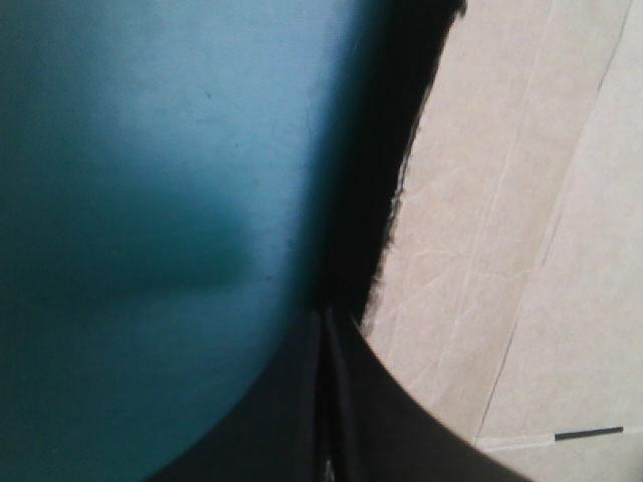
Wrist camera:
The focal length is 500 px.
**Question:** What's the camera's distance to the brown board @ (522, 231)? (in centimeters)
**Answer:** 19.4 centimeters from the camera.

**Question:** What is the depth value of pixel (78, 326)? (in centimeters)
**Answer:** It's 13.1 centimeters away.

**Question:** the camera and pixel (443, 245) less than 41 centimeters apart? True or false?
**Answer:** true

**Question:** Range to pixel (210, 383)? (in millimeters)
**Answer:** Somewhere near 153 millimeters.

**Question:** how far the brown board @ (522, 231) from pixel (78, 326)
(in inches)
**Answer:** roughly 6.2 inches

